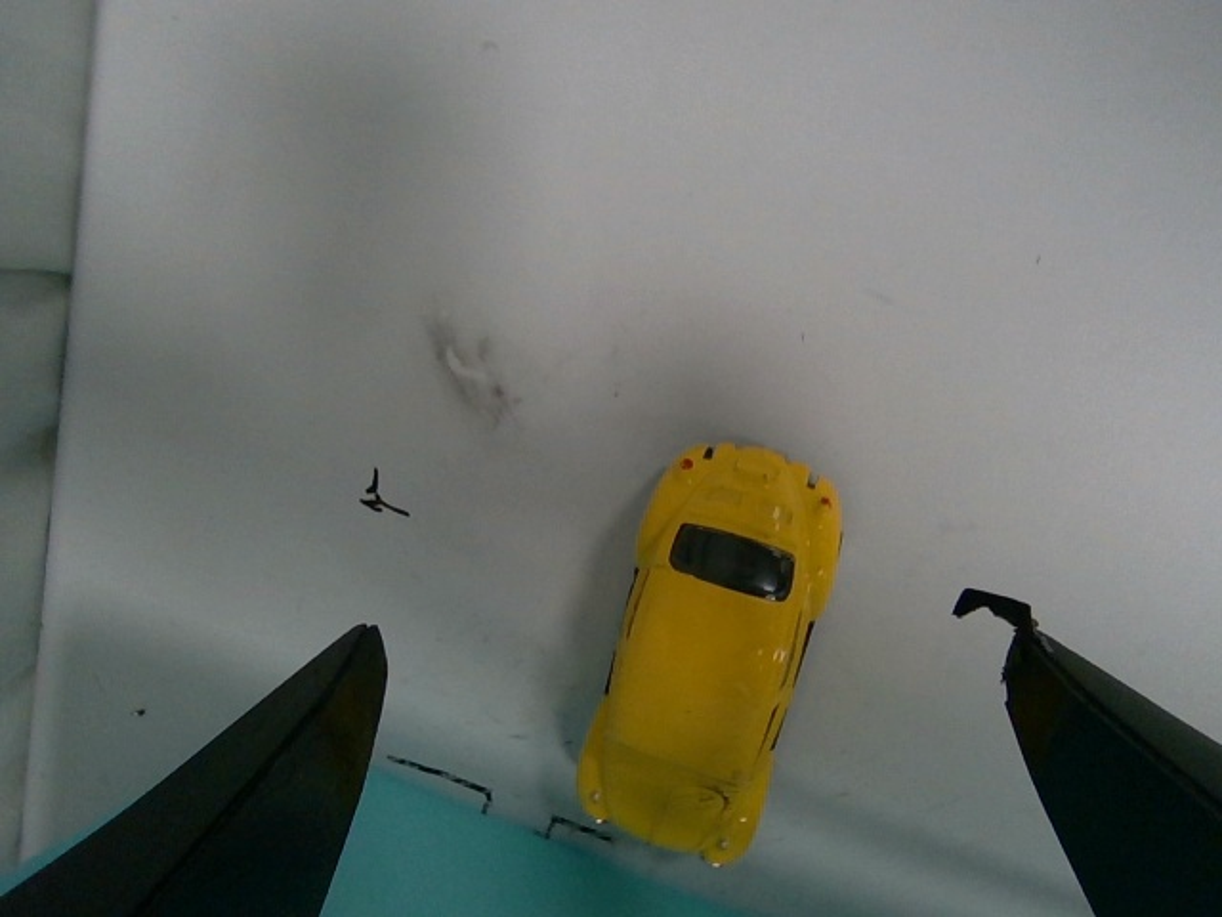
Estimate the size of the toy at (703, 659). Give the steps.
Actual size ≈ 10.1 cm
Opposite edges: (647, 842), (769, 451)
Apparent size = √((769 − 647)² + (842 − 451)²) = 410 px
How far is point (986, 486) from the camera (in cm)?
18.4
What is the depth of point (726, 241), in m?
0.188
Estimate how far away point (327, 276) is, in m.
0.209
